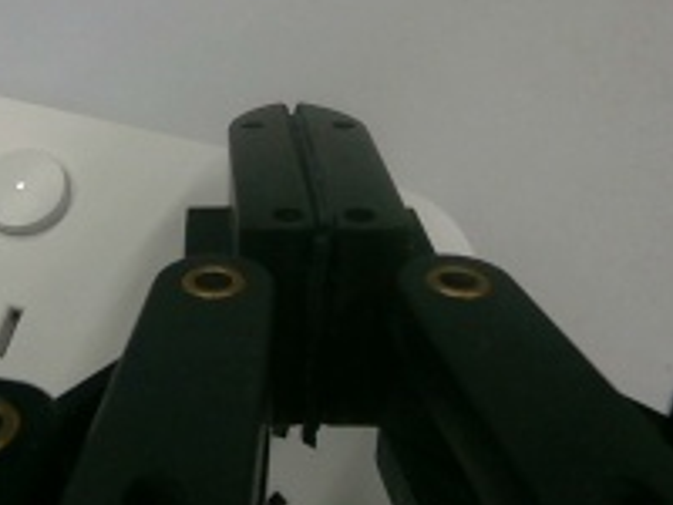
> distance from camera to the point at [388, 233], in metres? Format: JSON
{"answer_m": 0.084}
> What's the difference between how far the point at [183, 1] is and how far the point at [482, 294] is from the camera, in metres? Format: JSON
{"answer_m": 0.092}
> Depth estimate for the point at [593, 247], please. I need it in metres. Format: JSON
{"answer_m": 0.153}
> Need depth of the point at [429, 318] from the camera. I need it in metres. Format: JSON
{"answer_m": 0.073}
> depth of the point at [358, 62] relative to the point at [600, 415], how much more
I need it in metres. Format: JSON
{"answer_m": 0.104}
